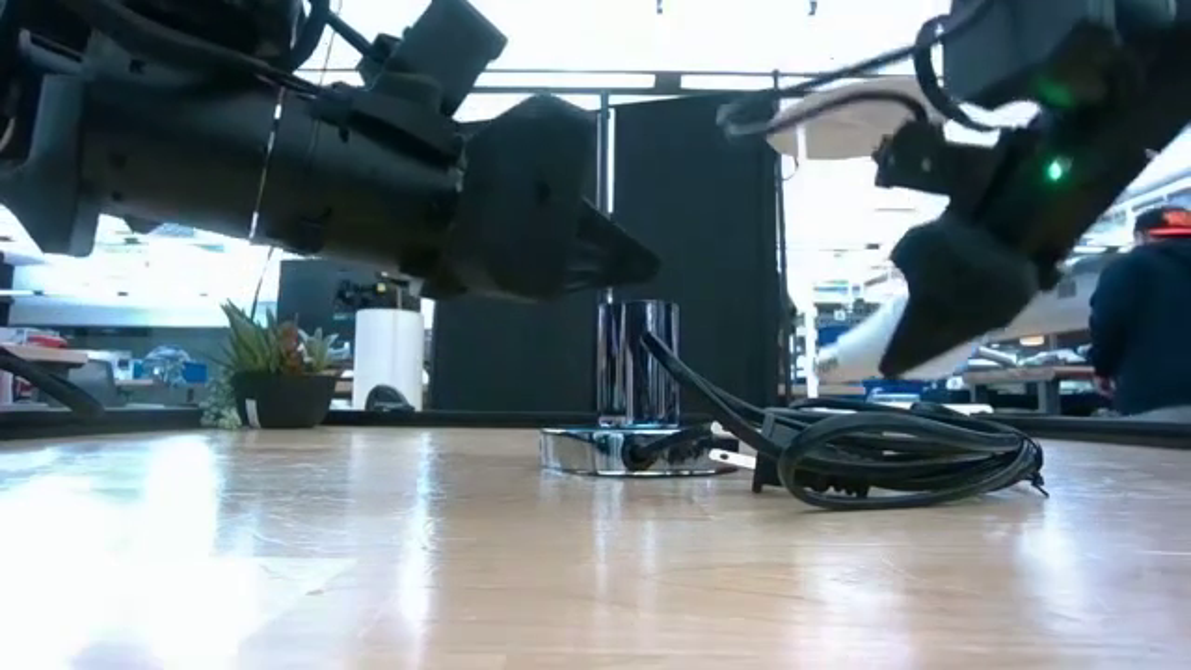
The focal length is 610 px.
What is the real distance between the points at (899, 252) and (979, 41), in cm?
9.1
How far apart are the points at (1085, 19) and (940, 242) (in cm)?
9.4
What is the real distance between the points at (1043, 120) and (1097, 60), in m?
0.060
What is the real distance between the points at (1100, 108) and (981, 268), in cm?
9.6
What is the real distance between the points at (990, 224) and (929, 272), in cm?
6.9
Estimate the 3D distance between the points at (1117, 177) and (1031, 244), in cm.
4.3
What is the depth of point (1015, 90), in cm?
26.3
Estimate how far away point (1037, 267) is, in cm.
27.8
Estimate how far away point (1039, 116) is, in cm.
30.0
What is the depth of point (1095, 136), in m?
0.280
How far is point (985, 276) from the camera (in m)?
0.266
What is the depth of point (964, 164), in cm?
32.0
